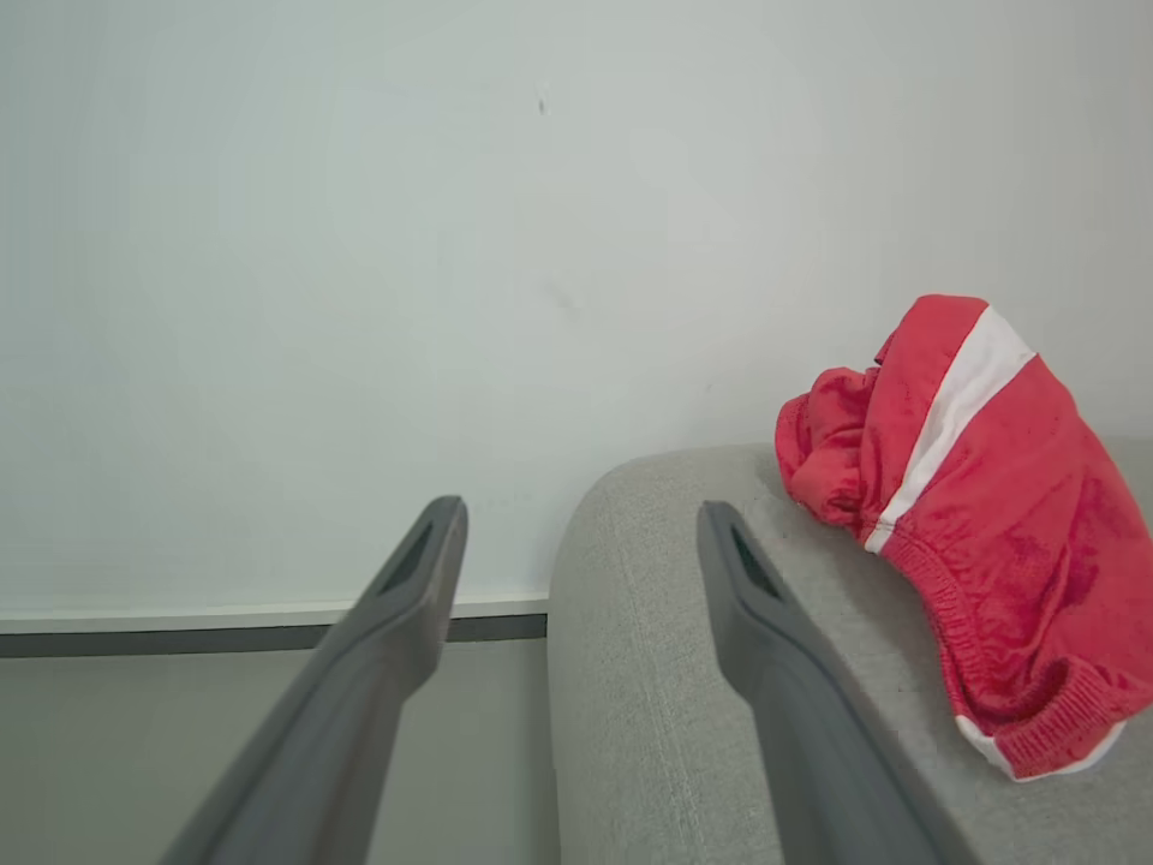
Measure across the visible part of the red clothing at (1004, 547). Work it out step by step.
Actual size ≈ 20.8 cm
Edges: (874, 368), (1129, 719)
Apparent size = √((1129 - 874)² + (719 - 368)²) = 434 px
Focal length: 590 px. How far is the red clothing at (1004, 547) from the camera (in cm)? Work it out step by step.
Distance = focal length · actual size / apparent size = 590 · 20.8 / 434 = 28.3 cm
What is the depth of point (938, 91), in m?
0.50
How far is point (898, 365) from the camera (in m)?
0.33
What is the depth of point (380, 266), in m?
0.53
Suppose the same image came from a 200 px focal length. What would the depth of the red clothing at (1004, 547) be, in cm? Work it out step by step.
Distance = focal length · actual size / apparent size = 200 · 20.8 / 434 = 9.6 cm
